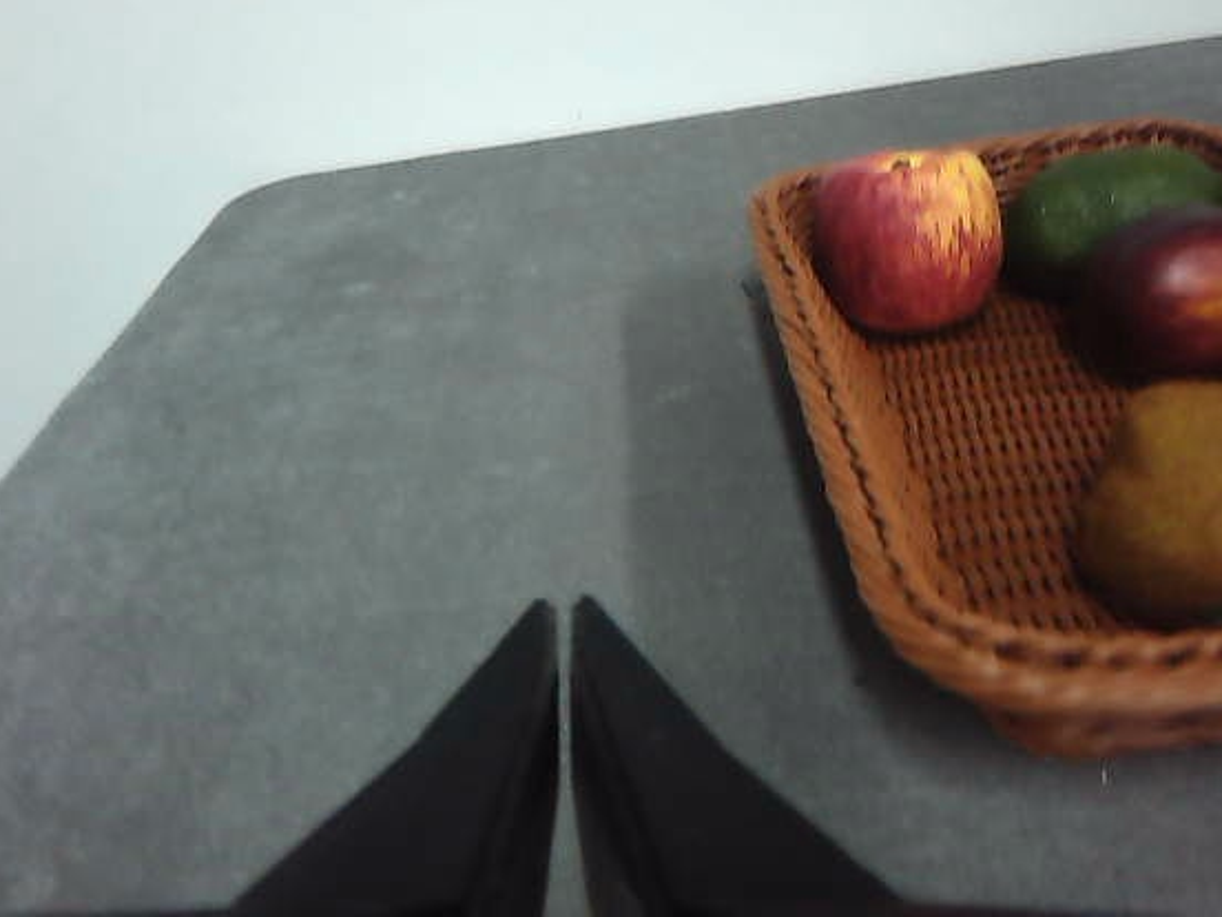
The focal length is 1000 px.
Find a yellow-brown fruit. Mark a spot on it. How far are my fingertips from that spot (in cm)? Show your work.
Where the fingertips would meet: pixel (573, 628), depth ~ 12.3 cm
Yellow-brown fruit: pixel (1174, 497), depth ~ 25.2 cm
Forward = object depth - fingertip depth = 25.2 - 12.3 = 12.9 cm
Right of the fingertips ~ 15.0 cm
Down from the fingertips ~ -0.2 cm
Distance = sqrt(forward**2 + right**2 + down**2) = sqrt(12.9**2 + 15.0**2 + (-0.2)**2) = 19.8 cm
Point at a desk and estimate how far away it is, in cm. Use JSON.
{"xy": [353, 430], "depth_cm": 43.5}
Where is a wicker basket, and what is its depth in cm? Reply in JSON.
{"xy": [882, 497], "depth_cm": 25.5}
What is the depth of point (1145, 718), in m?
0.22
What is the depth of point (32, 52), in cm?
70.2
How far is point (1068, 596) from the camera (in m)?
0.28
